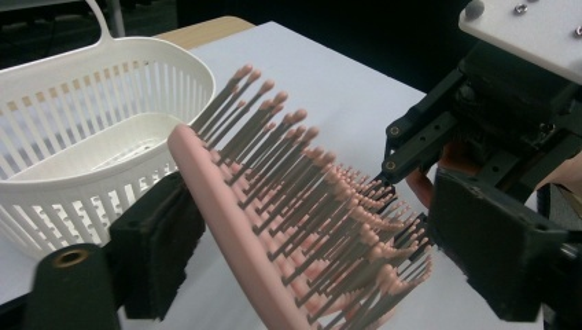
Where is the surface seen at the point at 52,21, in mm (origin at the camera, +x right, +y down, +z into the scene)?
(-1352, -815, 1678)

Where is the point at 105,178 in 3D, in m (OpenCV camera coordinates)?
(-0.093, 0.006, 0.148)

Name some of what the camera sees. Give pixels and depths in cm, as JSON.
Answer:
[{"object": "basket", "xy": [137, 51], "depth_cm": 23.8}]

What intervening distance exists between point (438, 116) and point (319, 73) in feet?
1.06

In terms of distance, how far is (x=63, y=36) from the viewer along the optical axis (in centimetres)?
160.9

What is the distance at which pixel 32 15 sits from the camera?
63.33 inches

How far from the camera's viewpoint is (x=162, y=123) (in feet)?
0.94

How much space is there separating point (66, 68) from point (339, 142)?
0.885ft

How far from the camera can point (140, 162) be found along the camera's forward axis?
0.519ft

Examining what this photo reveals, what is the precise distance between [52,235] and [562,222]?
5.964 feet

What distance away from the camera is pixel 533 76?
0.12 metres

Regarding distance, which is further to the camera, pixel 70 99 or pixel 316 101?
pixel 316 101

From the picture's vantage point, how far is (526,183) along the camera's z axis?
0.465 feet

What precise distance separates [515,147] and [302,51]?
42.4 cm

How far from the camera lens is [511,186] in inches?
5.72

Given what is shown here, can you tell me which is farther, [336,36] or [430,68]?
[336,36]

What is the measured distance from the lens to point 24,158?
0.21 meters

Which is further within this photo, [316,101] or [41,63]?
[316,101]
